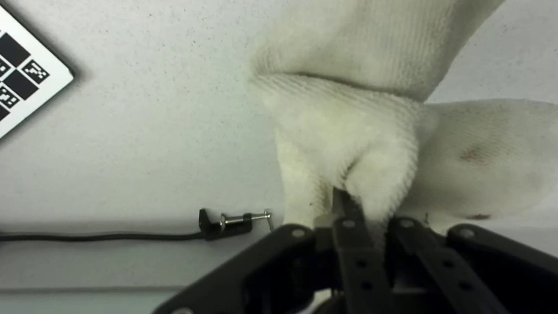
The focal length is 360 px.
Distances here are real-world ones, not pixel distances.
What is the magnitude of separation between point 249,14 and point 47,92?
0.865ft

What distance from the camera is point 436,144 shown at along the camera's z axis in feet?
0.499

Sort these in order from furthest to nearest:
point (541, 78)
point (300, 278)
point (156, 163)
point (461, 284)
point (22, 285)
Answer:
1. point (22, 285)
2. point (156, 163)
3. point (541, 78)
4. point (300, 278)
5. point (461, 284)

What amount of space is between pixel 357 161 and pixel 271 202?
448 mm

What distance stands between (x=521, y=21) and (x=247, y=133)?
0.344 m

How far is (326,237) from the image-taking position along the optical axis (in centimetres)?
12.7

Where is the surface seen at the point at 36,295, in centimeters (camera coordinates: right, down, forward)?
(-39.7, 22.7, 60.0)

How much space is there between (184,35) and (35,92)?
20.1 cm

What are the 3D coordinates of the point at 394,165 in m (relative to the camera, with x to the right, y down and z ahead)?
(0.044, 0.003, 0.138)

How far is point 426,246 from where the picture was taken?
0.107 metres

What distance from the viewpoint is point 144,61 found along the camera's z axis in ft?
1.429

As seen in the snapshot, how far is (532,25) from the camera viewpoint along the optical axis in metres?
0.390

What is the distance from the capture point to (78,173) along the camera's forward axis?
0.562 m

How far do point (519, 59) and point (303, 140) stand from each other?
0.390 m

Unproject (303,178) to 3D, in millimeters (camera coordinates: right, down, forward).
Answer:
(11, 10, 162)

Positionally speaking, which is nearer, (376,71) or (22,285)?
(376,71)

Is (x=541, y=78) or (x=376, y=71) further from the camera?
(x=541, y=78)

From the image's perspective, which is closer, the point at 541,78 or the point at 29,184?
the point at 541,78

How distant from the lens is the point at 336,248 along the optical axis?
0.108 m

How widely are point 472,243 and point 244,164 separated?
1.436 feet

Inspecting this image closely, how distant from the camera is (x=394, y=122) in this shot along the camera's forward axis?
13.8cm

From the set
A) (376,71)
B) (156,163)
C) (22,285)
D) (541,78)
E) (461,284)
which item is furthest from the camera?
(22,285)

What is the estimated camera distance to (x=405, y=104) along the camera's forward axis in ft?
0.459
